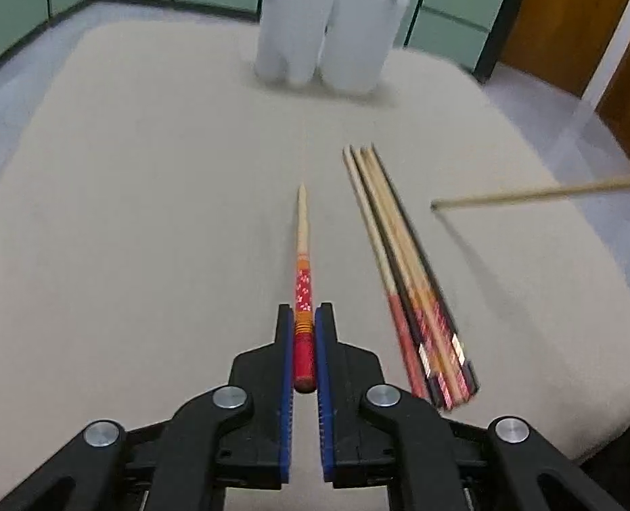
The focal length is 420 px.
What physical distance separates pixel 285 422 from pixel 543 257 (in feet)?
1.123

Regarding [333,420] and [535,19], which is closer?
[333,420]

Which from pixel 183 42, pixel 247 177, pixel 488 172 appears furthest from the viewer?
pixel 183 42

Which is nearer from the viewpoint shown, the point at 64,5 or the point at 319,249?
the point at 319,249

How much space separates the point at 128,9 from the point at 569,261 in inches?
88.47

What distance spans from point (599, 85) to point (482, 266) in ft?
9.264

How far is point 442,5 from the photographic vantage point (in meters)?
1.626

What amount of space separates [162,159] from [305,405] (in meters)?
0.220

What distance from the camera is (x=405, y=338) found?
10.03 inches

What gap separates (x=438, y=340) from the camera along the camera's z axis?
0.842 feet

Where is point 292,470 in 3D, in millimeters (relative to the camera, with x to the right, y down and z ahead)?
(-11, 111, 193)

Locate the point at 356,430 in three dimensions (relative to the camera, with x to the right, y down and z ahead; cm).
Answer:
(0.8, 3.4, 7.5)

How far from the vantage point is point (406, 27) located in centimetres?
175.1

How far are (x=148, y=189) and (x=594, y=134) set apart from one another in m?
2.511

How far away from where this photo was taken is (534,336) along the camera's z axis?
282mm

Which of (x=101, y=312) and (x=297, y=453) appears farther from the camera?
(x=101, y=312)

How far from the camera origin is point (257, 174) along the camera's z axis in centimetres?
32.7

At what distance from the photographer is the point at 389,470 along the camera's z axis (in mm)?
68

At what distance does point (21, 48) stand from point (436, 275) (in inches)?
76.83

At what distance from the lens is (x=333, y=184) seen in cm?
33.9

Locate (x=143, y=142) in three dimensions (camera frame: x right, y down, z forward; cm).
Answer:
(-14.5, -9.3, 32.1)

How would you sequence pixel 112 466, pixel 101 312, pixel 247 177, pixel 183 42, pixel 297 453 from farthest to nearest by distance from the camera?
pixel 183 42, pixel 247 177, pixel 101 312, pixel 297 453, pixel 112 466

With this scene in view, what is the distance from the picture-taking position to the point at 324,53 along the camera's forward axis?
1.383 feet
